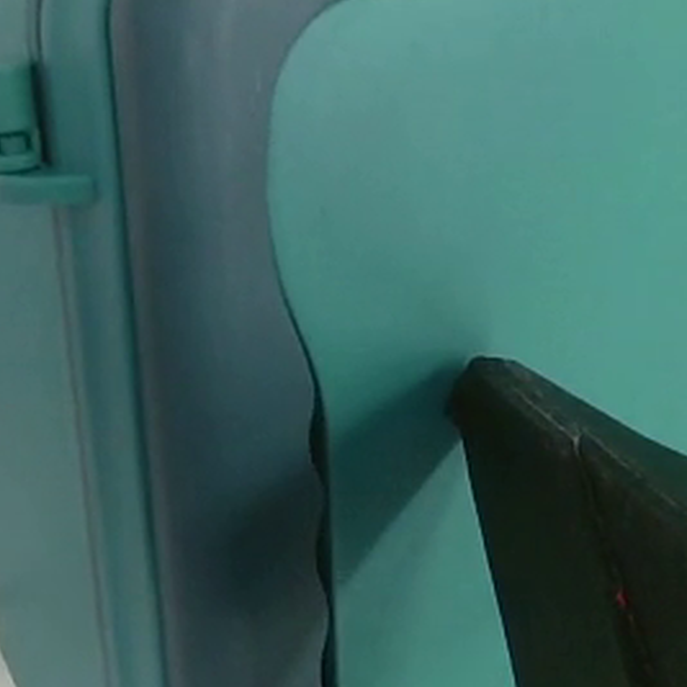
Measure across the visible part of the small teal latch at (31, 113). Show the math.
True size ≈ 1.9 cm
Edges: (25, 66), (43, 201)
Size in pixels = √((43 − 25)² + (201 − 66)²) = 136 px
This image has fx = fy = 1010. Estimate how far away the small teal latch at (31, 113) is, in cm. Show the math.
Distance from the camera = focal length × true size / size in pixels = 1010 × 1.9 / 136 = 14.1 cm
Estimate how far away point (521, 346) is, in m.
0.154
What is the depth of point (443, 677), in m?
0.161
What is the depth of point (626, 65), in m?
0.152
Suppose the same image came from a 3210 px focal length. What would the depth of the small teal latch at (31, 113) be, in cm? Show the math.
Distance from the camera = focal length × true size / size in pixels = 3210 × 1.9 / 136 = 44.8 cm
